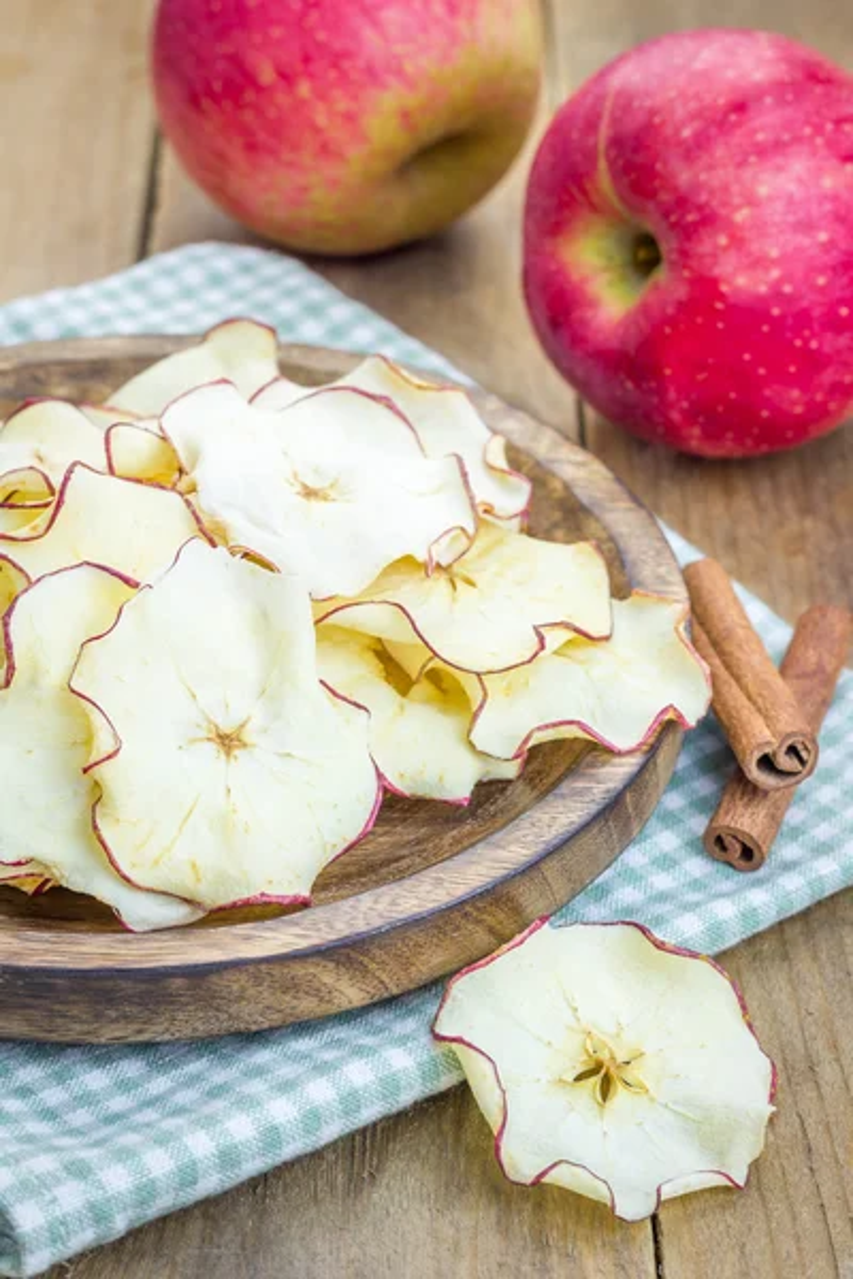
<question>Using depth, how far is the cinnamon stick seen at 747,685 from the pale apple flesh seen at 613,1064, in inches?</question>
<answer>4.3 in</answer>
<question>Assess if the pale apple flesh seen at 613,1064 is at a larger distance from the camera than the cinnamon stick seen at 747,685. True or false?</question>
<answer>false</answer>
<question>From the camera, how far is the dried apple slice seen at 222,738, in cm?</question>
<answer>45.7 cm</answer>
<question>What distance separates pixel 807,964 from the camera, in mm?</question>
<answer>502 mm</answer>
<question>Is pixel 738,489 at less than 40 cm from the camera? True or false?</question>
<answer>false</answer>
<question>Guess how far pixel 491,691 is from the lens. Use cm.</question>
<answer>48.5 cm</answer>
